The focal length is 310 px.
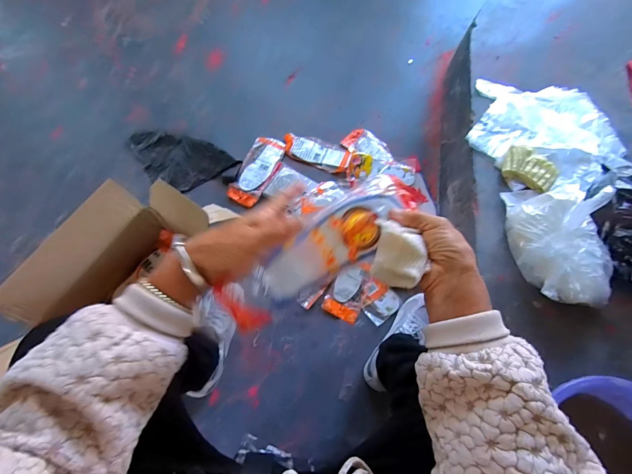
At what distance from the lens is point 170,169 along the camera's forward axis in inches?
33.84

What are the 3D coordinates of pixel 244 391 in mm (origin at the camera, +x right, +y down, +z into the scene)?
(-160, 345, 697)

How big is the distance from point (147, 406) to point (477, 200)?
69.2cm

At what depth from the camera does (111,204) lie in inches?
22.62

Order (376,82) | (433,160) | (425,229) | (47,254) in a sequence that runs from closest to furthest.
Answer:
(425,229) → (47,254) → (433,160) → (376,82)

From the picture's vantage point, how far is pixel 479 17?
887 millimetres

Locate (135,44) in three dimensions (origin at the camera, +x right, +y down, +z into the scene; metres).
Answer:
(-0.599, -0.640, 1.039)

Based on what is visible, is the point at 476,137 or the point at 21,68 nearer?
the point at 476,137

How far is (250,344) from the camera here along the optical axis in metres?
0.721

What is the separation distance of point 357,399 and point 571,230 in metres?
0.540

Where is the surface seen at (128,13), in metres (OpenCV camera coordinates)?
(-0.654, -0.779, 1.088)

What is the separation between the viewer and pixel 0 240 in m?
0.749

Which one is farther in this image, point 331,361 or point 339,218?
point 331,361

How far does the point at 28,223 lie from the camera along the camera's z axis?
77.5 cm

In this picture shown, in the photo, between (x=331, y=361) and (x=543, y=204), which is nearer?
(x=543, y=204)

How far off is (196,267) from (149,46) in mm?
1086

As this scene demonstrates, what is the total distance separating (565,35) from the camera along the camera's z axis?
2.925 feet

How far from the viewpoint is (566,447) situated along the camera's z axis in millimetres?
242

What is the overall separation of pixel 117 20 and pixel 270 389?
129.0 centimetres

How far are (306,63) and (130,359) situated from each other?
40.30 inches

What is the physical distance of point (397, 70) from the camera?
1.048 meters

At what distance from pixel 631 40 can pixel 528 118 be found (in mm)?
485

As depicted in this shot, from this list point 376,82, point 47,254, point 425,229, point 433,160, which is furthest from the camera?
point 376,82
